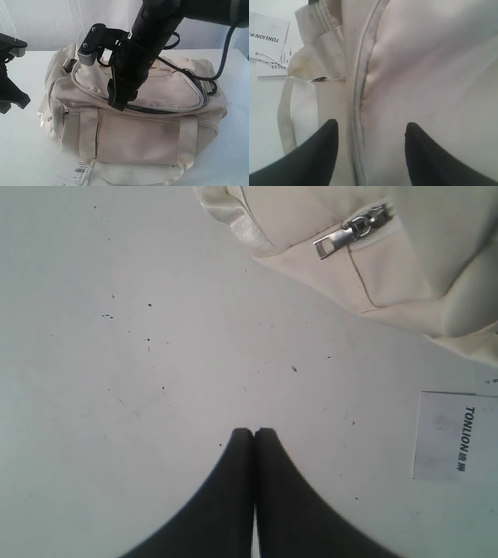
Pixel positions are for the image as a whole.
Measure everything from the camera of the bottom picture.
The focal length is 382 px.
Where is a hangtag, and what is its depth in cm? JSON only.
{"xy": [455, 435], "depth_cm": 28.2}
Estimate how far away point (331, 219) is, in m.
0.195
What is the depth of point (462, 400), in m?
0.277
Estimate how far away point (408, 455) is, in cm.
28.9
